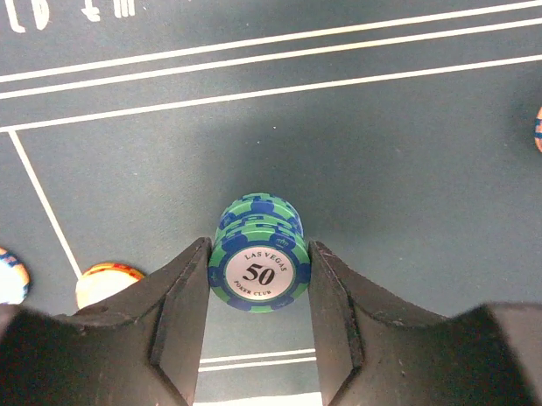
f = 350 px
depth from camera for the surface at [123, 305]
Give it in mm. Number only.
75
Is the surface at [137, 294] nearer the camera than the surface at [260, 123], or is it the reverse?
surface at [137, 294]
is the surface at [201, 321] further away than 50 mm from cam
Yes.
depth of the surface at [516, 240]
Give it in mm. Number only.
173
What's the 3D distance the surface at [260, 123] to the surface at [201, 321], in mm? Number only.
81
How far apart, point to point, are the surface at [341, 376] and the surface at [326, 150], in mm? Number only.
92
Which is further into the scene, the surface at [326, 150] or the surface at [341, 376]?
surface at [326, 150]
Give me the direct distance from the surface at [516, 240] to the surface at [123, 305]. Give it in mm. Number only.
184
